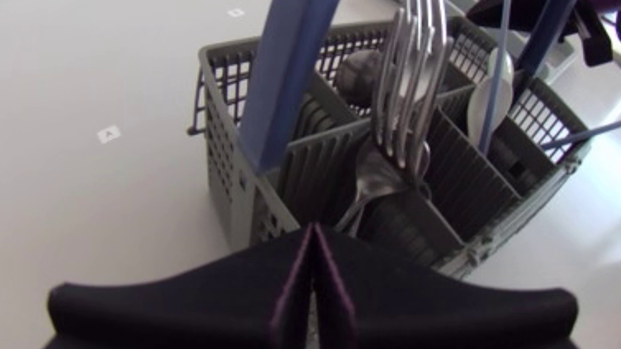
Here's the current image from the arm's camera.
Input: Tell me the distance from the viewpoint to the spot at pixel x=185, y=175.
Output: 0.269 m
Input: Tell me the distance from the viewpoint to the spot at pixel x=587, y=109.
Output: 0.471 m
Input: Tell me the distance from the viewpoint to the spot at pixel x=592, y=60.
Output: 0.186 m
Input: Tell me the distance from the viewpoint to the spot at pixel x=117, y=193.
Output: 0.246 m
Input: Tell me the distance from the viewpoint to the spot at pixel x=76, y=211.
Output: 0.229 m
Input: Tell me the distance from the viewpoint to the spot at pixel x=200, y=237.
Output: 0.241 m
